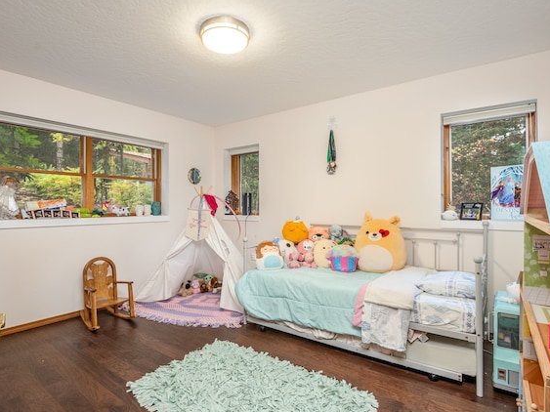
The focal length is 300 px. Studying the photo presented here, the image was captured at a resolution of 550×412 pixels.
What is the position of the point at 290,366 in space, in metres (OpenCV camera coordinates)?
(0.11, 1.19, 2.26)

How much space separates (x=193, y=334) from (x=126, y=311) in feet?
3.50

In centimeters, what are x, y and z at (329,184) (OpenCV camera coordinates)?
(65, -26, 368)

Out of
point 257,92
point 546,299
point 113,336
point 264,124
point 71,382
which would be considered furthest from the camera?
point 264,124

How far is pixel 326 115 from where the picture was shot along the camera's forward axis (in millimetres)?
3688

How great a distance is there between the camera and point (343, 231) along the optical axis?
3467mm

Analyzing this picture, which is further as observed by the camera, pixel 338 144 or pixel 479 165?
pixel 338 144

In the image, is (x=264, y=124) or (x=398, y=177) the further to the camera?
(x=264, y=124)

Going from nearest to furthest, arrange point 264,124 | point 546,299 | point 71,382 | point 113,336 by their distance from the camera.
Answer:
1. point 546,299
2. point 71,382
3. point 113,336
4. point 264,124

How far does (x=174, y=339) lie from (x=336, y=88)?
9.78 feet

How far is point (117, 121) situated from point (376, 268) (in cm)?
335

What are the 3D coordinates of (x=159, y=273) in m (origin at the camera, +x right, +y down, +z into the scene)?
(-1.43, 0.84, 3.72)

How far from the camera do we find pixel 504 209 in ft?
9.13

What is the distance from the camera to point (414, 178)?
122 inches

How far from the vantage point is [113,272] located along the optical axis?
329cm

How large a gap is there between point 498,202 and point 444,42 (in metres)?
1.47

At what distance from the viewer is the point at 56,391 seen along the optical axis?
6.34 feet

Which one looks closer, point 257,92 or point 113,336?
point 113,336

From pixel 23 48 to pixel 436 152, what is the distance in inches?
145

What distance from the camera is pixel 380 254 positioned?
2.91 meters

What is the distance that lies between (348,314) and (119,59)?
2835 millimetres

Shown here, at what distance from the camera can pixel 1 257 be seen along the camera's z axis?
2.75 metres

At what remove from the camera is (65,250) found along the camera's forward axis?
319 centimetres
